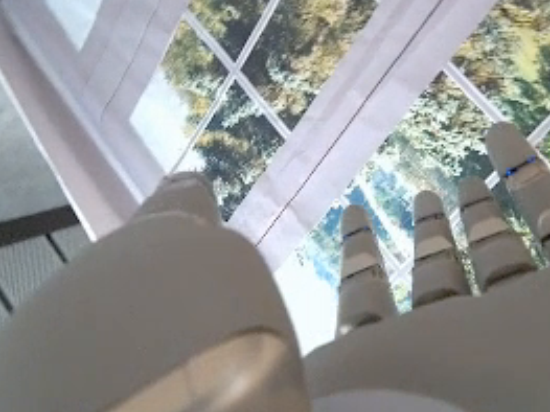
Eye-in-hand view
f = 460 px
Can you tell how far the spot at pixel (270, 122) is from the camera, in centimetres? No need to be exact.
The estimated depth of the spot at pixel (270, 122) from the camera is 63 cm.

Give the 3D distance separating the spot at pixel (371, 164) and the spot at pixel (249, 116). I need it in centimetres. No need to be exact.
distance from the spot at pixel (371, 164) to the spot at pixel (249, 116) is roughly 19 cm

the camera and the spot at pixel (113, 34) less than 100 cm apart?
Yes

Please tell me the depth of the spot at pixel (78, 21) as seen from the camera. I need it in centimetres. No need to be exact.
The spot at pixel (78, 21) sits 83 cm from the camera.

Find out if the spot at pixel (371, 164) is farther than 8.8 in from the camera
Yes

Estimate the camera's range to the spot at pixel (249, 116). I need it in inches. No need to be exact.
The spot at pixel (249, 116) appears at a camera distance of 26 in.

